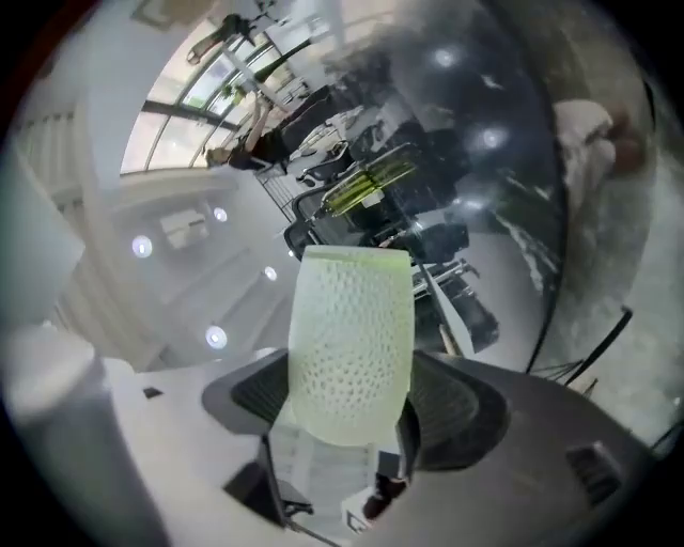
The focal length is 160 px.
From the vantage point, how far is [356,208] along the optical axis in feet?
3.120

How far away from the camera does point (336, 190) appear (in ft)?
1.084

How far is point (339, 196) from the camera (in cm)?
33.4

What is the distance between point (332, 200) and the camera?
0.341m

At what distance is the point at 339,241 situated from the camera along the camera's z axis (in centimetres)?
97.5

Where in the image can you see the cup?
[353, 343]
